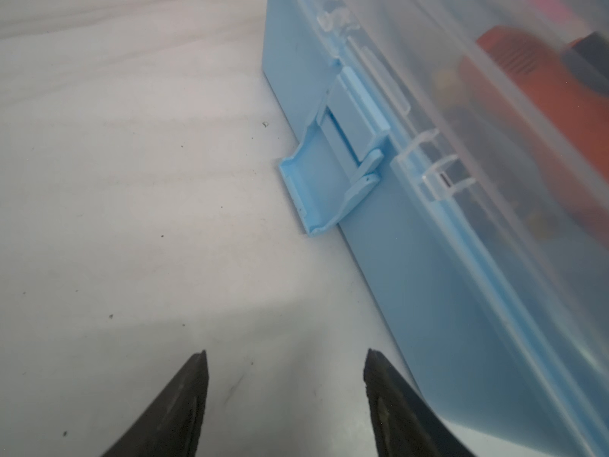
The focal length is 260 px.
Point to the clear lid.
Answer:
(519, 166)

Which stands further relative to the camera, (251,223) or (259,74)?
(259,74)

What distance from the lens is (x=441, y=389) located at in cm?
11.6

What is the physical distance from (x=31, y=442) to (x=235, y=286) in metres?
0.086

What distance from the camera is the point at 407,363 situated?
0.439 feet

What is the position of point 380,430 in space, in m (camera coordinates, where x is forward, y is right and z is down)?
(0.086, 0.024, 0.061)

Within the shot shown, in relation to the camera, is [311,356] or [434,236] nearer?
[434,236]

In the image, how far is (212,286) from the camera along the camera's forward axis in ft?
0.407

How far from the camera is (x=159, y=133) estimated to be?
150mm

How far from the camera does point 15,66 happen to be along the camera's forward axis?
0.142 m

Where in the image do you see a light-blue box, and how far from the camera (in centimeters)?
(420, 301), 11.2 centimeters

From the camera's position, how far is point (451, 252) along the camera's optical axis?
88mm

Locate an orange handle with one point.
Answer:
(543,90)

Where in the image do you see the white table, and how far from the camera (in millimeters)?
(84,198), 123 millimeters

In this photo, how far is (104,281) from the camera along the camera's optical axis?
0.367 feet

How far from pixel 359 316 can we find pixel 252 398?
2.50 inches

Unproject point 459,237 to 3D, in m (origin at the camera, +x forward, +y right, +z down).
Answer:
(0.085, 0.049, 0.003)

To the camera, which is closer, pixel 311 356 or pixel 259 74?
pixel 311 356

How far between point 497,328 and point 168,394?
0.323ft

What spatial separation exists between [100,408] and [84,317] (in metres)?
0.035

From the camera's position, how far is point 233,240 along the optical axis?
13.6cm
